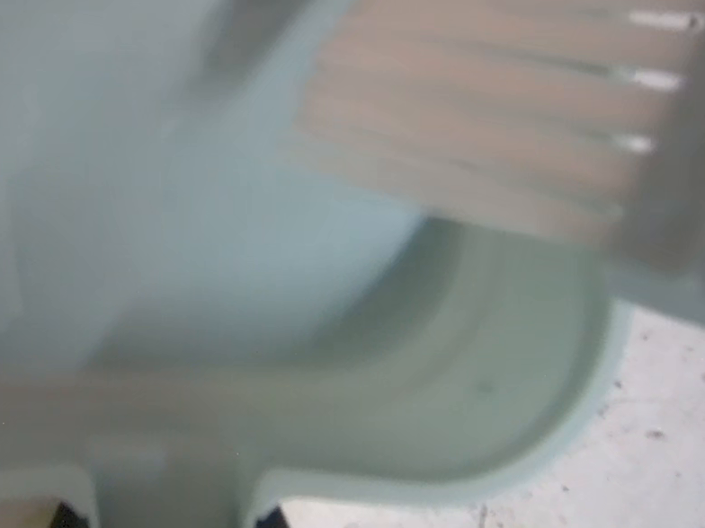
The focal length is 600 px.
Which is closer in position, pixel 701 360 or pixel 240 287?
pixel 240 287

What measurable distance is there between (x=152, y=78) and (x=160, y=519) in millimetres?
58

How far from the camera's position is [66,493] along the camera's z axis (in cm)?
7.4

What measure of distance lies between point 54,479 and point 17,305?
0.090 feet

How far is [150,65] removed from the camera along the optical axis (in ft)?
0.285

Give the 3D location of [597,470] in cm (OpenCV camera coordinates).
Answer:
(4.1, 3.4, 13.7)

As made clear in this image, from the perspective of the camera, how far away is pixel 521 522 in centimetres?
13.2

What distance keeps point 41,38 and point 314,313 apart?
0.061 metres

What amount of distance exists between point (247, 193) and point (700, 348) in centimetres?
9.1

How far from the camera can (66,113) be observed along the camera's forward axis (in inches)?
3.29

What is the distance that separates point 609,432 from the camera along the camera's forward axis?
0.446 ft

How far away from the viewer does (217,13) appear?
3.51 inches

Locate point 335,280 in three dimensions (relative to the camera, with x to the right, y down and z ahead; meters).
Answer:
(-0.004, 0.002, 0.106)

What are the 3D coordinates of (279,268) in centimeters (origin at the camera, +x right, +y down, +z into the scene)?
(-1.3, 0.1, 10.2)

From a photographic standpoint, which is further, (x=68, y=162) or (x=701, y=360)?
(x=701, y=360)

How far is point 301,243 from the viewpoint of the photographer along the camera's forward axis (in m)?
0.103

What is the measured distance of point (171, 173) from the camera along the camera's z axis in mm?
92

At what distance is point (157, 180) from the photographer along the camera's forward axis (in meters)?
0.091
